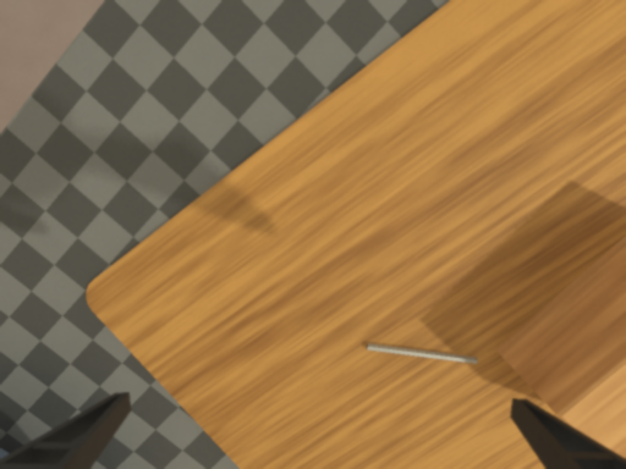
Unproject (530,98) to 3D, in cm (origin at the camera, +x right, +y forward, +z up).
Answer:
(8.3, 14.8, 5.2)

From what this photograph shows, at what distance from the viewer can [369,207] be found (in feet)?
0.513

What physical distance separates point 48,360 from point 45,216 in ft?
0.215

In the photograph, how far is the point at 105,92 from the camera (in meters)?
0.148

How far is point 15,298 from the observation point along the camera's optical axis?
16.5 cm

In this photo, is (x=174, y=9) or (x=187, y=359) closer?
(x=174, y=9)

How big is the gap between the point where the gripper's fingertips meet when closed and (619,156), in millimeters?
153

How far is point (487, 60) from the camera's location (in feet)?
0.476

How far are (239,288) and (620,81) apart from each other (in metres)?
0.170

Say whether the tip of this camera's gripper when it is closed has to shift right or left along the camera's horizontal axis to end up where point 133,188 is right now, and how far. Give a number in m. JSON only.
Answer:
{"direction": "left", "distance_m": 0.074}

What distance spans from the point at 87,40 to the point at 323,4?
8.9 cm

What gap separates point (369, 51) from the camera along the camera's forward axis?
14.6 centimetres

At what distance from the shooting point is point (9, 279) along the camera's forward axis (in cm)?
16.3

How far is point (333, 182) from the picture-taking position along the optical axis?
0.154 meters

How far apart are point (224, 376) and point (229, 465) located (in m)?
0.048

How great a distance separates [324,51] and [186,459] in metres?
0.191

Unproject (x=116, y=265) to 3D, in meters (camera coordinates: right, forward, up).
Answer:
(-0.082, 0.161, -0.013)

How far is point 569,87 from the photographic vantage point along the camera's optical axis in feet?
0.484

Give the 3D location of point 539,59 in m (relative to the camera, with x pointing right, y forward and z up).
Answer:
(0.085, 0.145, 0.066)

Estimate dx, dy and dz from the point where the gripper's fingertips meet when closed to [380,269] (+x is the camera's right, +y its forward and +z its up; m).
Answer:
(0.027, 0.073, 0.025)

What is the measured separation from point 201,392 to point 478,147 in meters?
0.158

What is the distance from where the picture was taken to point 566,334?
0.147 metres
